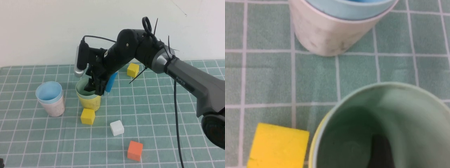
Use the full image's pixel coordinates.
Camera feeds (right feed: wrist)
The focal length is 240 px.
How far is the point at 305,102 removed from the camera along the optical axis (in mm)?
212

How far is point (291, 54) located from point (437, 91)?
0.14 meters

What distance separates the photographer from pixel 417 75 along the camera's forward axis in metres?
0.24

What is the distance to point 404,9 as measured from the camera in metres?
0.26

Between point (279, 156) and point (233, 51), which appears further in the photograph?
point (233, 51)

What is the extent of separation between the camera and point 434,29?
25.8 cm

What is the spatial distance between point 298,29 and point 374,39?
3.23 inches

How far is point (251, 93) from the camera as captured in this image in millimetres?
204

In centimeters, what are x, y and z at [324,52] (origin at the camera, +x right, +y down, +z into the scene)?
(-1.1, -2.7, 20.8)

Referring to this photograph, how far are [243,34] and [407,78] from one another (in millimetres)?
156

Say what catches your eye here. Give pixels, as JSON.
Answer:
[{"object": "green cup", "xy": [423, 121]}]

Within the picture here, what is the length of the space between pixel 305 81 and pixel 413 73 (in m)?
0.11

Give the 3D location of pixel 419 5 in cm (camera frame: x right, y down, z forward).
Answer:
(8.7, -8.4, 26.2)

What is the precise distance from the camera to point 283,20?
0.23 metres

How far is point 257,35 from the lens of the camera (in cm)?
21.7

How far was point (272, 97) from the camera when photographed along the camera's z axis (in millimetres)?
207

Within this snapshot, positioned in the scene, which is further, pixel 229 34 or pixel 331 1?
pixel 229 34
